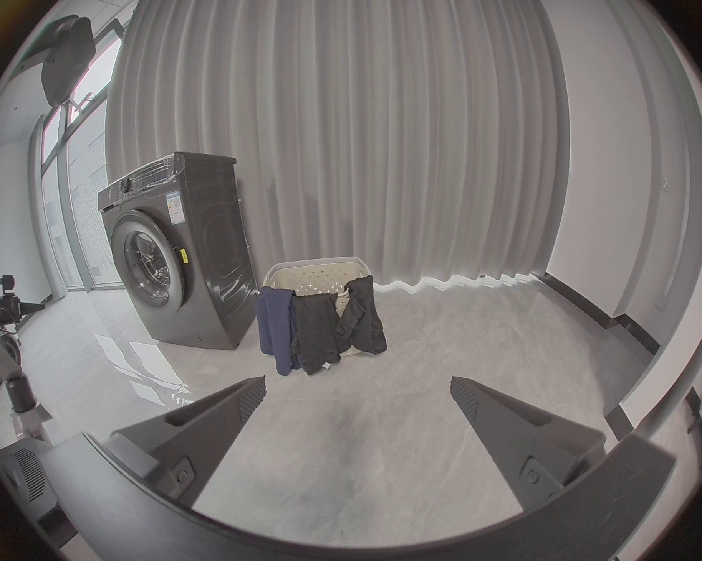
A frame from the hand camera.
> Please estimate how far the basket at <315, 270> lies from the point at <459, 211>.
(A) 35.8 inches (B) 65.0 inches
A
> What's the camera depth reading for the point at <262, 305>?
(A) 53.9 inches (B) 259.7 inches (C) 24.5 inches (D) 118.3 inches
C
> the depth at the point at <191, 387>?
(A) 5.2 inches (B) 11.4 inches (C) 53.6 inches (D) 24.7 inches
D
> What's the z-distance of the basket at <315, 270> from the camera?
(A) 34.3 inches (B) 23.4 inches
A
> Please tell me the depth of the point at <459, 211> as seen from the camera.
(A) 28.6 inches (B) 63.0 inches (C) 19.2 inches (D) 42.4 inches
D
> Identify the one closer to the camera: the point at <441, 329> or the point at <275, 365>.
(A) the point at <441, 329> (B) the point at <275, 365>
B
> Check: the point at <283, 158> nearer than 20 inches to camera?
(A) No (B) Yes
A
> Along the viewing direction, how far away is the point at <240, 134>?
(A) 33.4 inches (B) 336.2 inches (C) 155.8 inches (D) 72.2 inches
A
